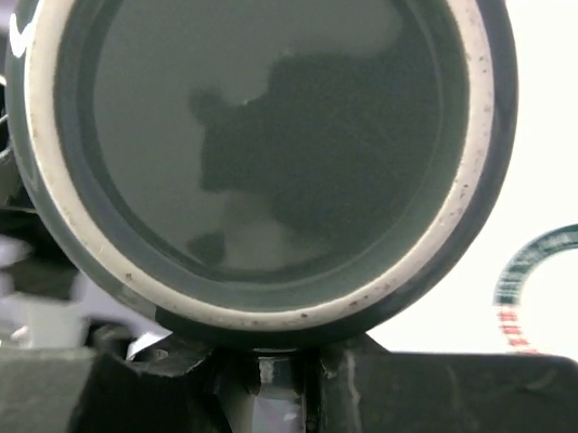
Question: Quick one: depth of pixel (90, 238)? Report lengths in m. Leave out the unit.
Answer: 0.074

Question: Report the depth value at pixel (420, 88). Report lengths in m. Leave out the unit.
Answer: 0.072

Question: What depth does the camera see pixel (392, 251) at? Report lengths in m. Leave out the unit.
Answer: 0.075

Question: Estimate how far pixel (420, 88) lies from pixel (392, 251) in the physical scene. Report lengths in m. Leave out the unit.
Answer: 0.028

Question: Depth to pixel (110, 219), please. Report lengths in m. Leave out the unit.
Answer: 0.076

